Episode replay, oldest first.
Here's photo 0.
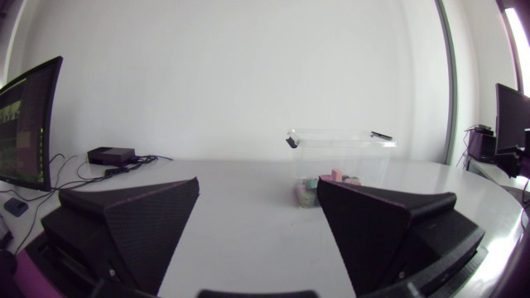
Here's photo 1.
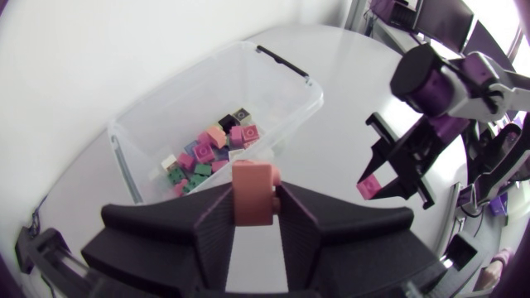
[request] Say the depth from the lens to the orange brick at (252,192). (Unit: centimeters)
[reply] 8.3 centimetres
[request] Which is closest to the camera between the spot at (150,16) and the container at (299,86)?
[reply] The container at (299,86)
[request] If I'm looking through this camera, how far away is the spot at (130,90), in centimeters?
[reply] 44.2 centimetres
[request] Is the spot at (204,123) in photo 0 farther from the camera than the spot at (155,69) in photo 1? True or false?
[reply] True
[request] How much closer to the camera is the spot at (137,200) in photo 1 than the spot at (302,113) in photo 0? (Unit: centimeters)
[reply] 62.1 centimetres
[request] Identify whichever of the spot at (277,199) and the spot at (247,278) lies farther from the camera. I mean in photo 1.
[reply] The spot at (247,278)
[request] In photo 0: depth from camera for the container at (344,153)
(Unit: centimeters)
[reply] 39.3 centimetres
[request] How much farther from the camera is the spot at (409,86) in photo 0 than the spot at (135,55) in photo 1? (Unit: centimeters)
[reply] 41.5 centimetres
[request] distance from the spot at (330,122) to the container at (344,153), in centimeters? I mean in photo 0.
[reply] 45.1 centimetres
